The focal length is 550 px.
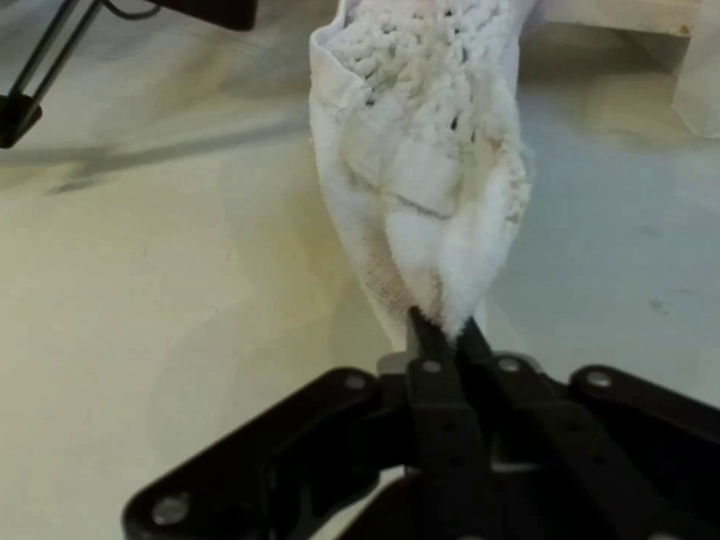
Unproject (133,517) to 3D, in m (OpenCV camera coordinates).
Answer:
(-0.034, 0.037, 0.081)

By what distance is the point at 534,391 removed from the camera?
0.118 metres

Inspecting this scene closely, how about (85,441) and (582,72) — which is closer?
(85,441)

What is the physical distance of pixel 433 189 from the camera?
0.171 metres

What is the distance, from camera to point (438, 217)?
0.171 m

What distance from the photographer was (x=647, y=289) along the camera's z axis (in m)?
0.329

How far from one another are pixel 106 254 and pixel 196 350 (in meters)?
0.137

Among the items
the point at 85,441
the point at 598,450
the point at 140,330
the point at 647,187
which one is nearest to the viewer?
the point at 598,450

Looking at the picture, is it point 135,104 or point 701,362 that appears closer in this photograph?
point 701,362

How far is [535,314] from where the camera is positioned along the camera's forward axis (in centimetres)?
32.6

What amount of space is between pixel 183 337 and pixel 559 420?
0.860 feet

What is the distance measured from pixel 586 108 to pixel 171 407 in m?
0.425

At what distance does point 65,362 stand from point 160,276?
8.2 centimetres

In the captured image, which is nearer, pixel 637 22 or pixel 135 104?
pixel 637 22

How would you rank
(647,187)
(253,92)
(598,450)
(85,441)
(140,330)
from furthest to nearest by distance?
(253,92) > (647,187) > (140,330) > (85,441) > (598,450)

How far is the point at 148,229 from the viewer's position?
41.5cm

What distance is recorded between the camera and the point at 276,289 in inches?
13.65

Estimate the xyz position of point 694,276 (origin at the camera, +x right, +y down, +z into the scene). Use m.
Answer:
(0.197, 0.004, 0.331)

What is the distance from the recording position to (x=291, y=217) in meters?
0.407

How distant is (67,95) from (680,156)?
60.7 centimetres

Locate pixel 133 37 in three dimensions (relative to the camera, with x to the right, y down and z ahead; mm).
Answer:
(-296, -303, 711)

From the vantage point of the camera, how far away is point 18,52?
680 mm

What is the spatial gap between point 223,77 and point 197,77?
0.101 feet
